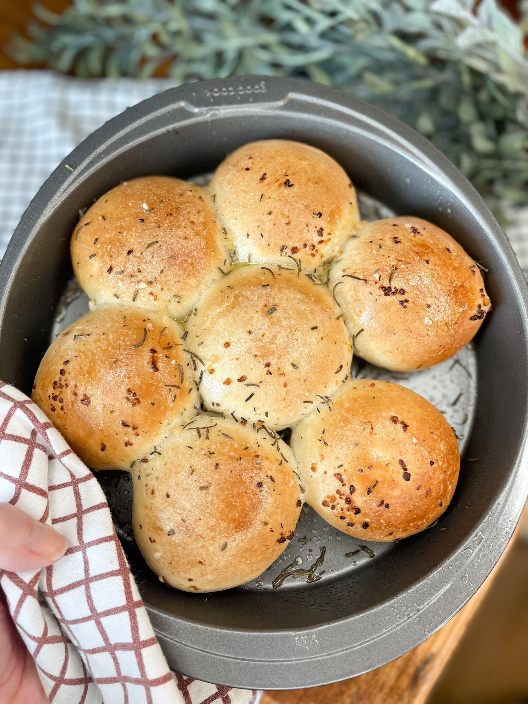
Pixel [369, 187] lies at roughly four hundred twenty-six millimetres from the camera.
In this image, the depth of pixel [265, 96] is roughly three hundred ninety-nine millimetres.
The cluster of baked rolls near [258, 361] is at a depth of three hundred forty-eight millimetres.
